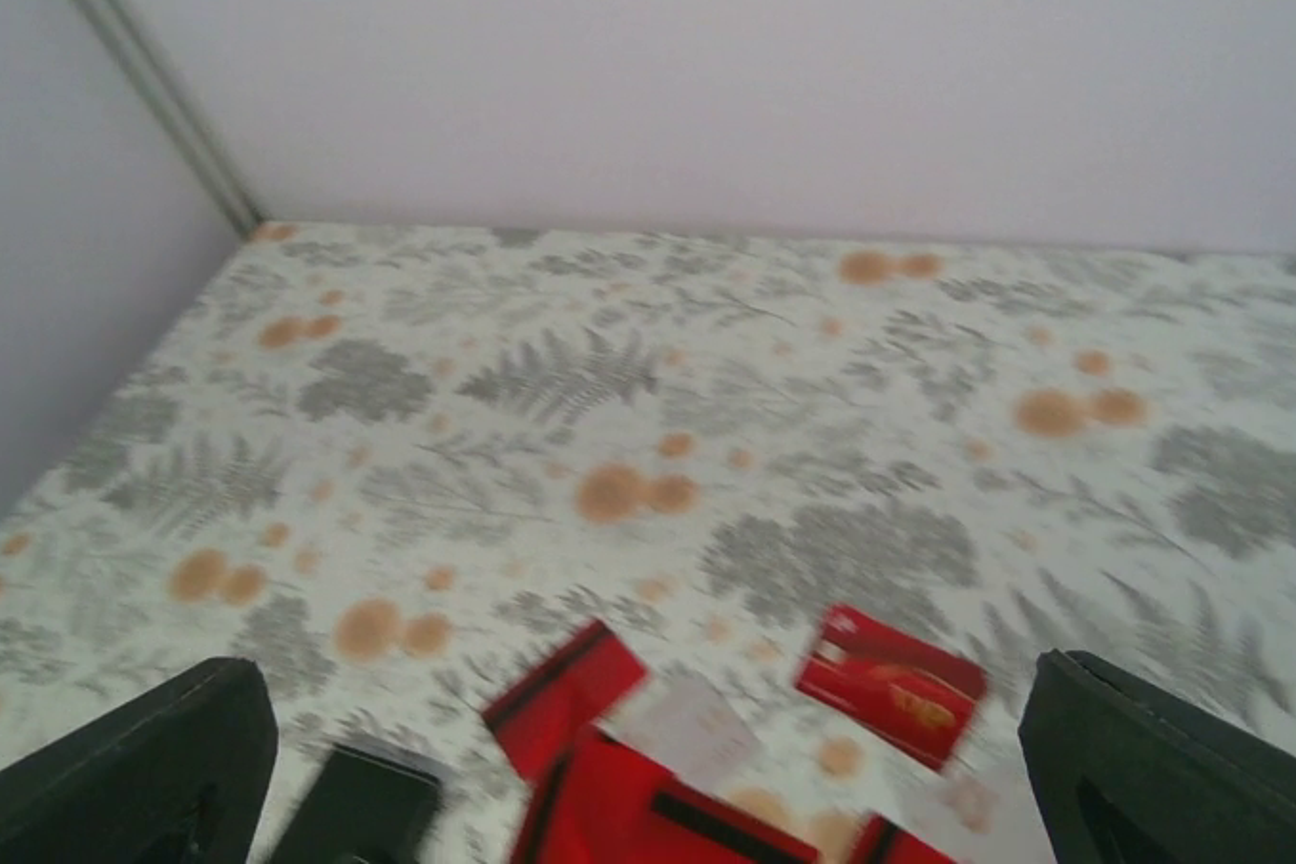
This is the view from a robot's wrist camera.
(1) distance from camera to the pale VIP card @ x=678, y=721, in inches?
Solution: In this image, the depth of the pale VIP card @ x=678, y=721 is roughly 16.9 in.
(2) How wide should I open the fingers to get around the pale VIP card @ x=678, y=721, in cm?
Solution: The true width of the pale VIP card @ x=678, y=721 is 6.2 cm.
